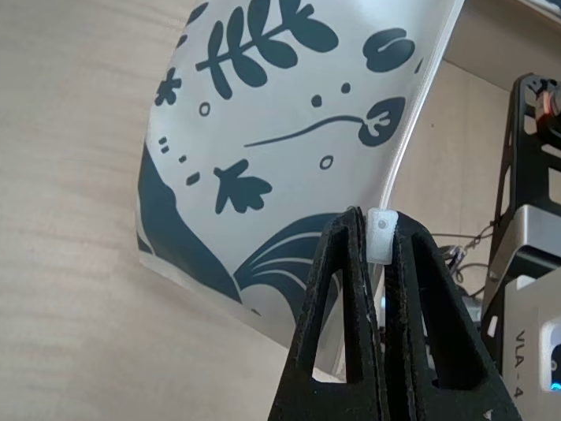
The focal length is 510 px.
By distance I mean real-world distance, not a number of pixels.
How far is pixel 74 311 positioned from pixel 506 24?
1.48m

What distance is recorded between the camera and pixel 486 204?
135.5 cm

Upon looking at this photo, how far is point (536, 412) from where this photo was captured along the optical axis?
384 mm

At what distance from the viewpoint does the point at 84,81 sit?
259 millimetres

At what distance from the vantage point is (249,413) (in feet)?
0.66

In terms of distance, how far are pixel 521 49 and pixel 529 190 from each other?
106.6cm

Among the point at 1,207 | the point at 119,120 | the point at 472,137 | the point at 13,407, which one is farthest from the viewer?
the point at 472,137

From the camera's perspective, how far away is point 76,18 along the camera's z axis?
0.906ft

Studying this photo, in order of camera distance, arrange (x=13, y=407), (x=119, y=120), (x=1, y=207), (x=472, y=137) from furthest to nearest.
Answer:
(x=472, y=137)
(x=119, y=120)
(x=1, y=207)
(x=13, y=407)

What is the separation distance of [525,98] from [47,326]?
24.00 inches

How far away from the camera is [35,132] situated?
23.8 centimetres

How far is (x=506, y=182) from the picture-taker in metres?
0.57

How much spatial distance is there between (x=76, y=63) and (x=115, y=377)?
155 millimetres

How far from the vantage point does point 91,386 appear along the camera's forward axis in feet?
0.62

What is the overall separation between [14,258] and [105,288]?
3.5cm

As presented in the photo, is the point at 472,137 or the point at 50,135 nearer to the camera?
the point at 50,135

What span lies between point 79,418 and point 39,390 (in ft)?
0.06

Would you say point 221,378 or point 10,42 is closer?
point 221,378

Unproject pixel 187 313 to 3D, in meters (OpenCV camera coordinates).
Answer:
(-0.038, 0.043, 0.214)

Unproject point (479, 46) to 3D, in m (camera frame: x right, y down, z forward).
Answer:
(0.583, -0.478, 1.475)

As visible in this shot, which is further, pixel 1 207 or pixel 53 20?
pixel 53 20

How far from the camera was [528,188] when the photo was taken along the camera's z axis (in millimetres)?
547

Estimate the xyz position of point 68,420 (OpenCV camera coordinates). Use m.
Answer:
(-0.074, 0.074, 0.182)
